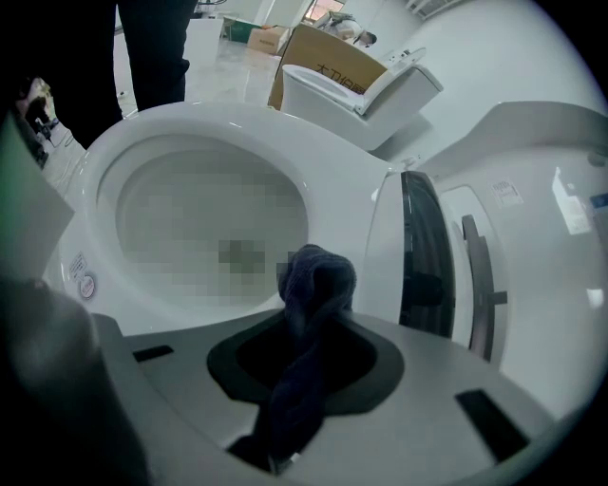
### Checking: how far is pixel (349, 224) from my camera right now?
A: 0.09 meters B: 0.16 meters
B

### Pixel (374, 169) and pixel (410, 244): distance?
A: 0.40 meters B: 0.14 meters C: 0.23 meters
B

### What's the straight distance from pixel (336, 158) over to pixel (349, 224)?
A: 0.05 meters B: 0.10 meters
B

### How far into the scene is pixel (440, 230), counting from the camera?
A: 0.06 meters B: 0.40 meters C: 0.21 meters D: 0.12 meters
D

### Given 0.08 meters, is pixel (374, 169) nearer the camera than that?
A: Yes B: No
B

